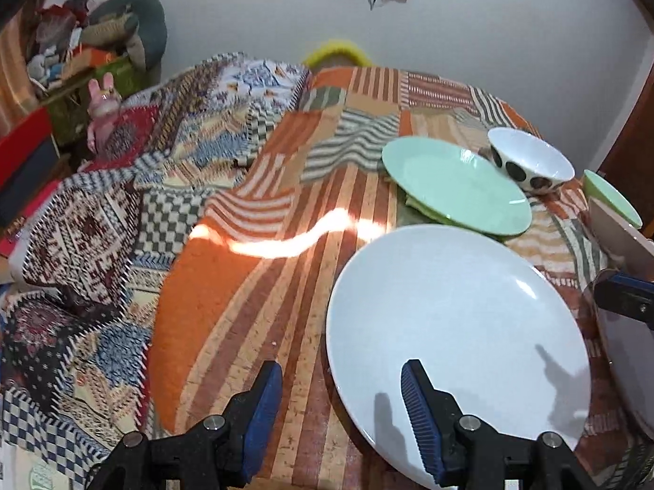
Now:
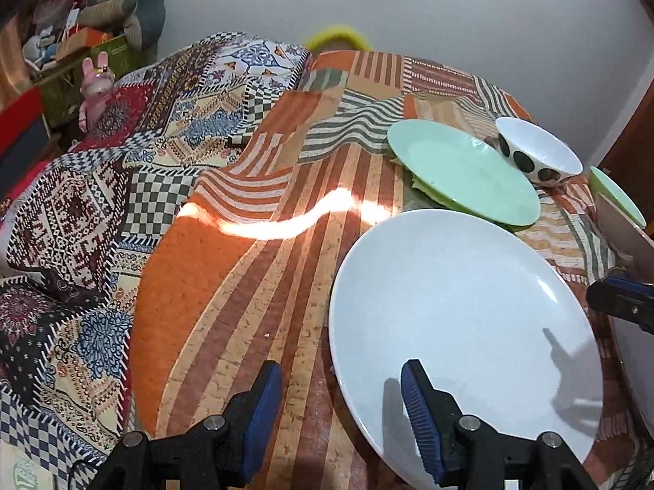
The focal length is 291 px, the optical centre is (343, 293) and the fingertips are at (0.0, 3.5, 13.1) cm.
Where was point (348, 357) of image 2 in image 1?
[344, 360]
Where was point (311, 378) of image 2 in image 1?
[311, 379]
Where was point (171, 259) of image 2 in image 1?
[186, 277]
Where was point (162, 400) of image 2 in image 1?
[181, 400]
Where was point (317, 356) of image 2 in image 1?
[317, 359]
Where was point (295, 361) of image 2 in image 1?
[298, 364]
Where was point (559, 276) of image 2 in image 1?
[548, 282]
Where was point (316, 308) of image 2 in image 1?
[316, 318]
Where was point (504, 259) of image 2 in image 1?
[496, 267]
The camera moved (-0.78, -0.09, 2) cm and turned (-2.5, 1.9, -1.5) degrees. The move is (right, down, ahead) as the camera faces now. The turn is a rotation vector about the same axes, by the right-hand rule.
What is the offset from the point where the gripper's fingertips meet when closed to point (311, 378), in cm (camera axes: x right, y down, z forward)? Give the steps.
In image 1: (311, 379)
Lens distortion: small
Corrected for the turn = (311, 379) rotated by (2.5, -1.9, 1.5) degrees = (300, 365)
Disparity in y = 365 - 378 = -13 px
Pixels from centre = 365 - 293 = 72 px
Depth = (focal length · move down - pixels from centre · move ahead) / disparity = (291 · (-0.09) - 72 · 2) / (-13) = (-26.19 - 144) / (-13) = -170.19 / (-13) = 13.1 cm
Right of the camera ≈ -1.5 cm
Down from the camera ≈ 4.0 cm
Offset = (right, down, depth) - fingertips = (-1.5, 4.0, 13.1) - (0.0, 3.5, 13.1) = (-1.5, 0.5, 0.0) cm
Between the fingers? yes
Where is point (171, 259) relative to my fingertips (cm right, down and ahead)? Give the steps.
In image 1: (186, 277)
Lens distortion: too large to triangulate
Depth by eye ≈ 16.6 cm
Right of the camera ≈ -11.3 cm
Down from the camera ≈ -2.2 cm
Offset = (right, down, depth) - fingertips = (-11.3, -2.2, 16.6) - (0.0, 3.5, 13.1) = (-11.3, -5.7, 3.5) cm
Between the fingers? no
